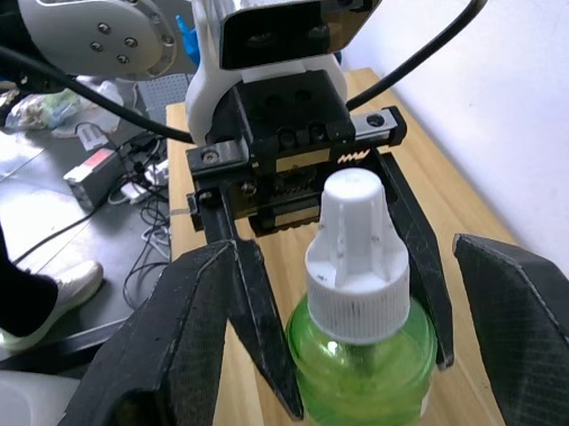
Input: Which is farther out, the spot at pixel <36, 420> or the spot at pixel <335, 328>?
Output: Ranking the spot at pixel <36, 420> and the spot at pixel <335, 328> by depth, the farther comes out as the spot at pixel <36, 420>.
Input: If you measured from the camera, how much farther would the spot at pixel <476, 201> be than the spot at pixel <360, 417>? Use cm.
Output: The depth of the spot at pixel <476, 201> minus the depth of the spot at pixel <360, 417> comes out to 29.3 cm.
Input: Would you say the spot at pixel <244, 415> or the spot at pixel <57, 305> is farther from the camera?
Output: Measured from the camera, the farther of the spot at pixel <244, 415> and the spot at pixel <57, 305> is the spot at pixel <57, 305>.
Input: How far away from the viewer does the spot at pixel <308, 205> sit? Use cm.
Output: The depth of the spot at pixel <308, 205> is 16.4 cm.
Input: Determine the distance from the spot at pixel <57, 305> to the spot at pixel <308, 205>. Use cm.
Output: The distance separating the spot at pixel <57, 305> and the spot at pixel <308, 205> is roughly 111.1 cm.
